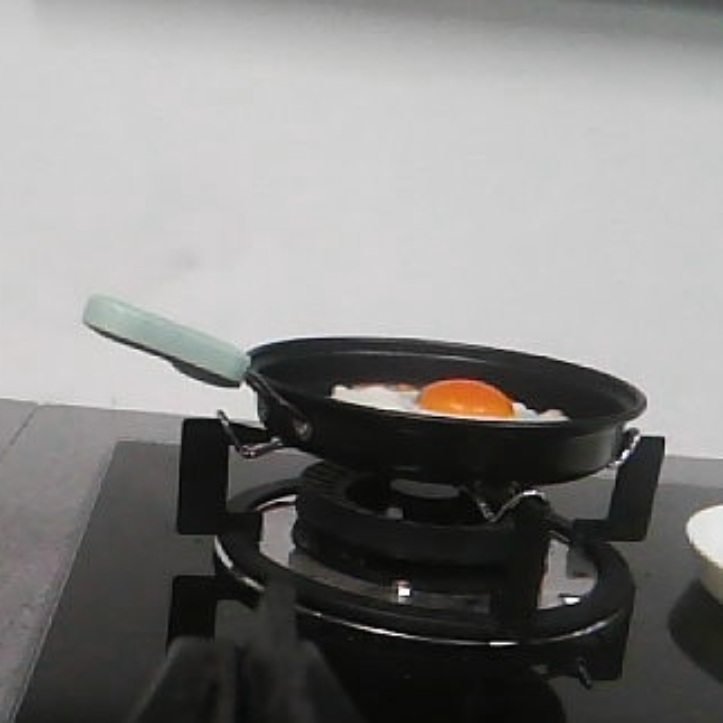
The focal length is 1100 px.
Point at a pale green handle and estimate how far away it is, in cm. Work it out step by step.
Pixel: (164, 336)
Endpoints: (83, 310), (248, 375)
Size in pixels = √((248 − 83)² + (375 − 310)²) = 177 px
True size ≈ 6.4 cm
Depth = focal length × true size / size in pixels = 1100 × 6.4 / 177 = 39.8 cm
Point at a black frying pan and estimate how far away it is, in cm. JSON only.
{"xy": [433, 444], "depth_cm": 38.8}
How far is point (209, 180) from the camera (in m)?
0.694
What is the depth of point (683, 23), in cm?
67.4
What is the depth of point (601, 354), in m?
0.733
